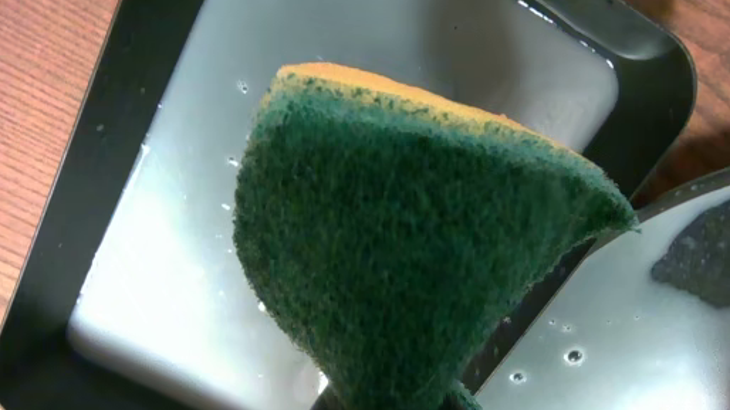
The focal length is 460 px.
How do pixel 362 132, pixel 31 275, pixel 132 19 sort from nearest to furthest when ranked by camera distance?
pixel 362 132 → pixel 132 19 → pixel 31 275

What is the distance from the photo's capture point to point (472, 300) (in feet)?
0.221

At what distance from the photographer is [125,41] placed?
0.542 ft

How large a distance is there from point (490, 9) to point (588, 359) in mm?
174

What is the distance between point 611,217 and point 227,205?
0.177 m

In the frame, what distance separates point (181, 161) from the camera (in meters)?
0.211

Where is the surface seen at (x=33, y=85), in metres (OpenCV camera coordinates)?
(-0.143, -0.051, 0.206)

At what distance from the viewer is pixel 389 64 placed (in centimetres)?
19.5

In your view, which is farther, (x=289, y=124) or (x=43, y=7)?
(x=43, y=7)

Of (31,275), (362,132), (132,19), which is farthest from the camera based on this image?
(31,275)

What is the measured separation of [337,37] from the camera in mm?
193

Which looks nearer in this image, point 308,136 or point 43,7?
point 308,136

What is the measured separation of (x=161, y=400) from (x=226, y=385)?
0.035m

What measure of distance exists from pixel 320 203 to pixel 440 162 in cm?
1.8

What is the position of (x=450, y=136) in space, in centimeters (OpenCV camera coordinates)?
(1.2, -1.0, 6.5)

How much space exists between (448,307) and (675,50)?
14.2 cm

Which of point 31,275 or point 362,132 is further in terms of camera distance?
point 31,275

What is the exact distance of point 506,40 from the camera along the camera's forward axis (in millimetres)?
189

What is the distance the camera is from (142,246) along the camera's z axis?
8.79 inches

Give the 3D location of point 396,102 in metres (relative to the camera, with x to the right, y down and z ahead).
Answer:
(0.005, -0.015, 0.067)

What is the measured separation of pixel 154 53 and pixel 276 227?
14.4 cm

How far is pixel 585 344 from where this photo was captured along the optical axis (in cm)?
22.3

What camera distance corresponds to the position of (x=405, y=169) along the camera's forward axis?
2.56 inches
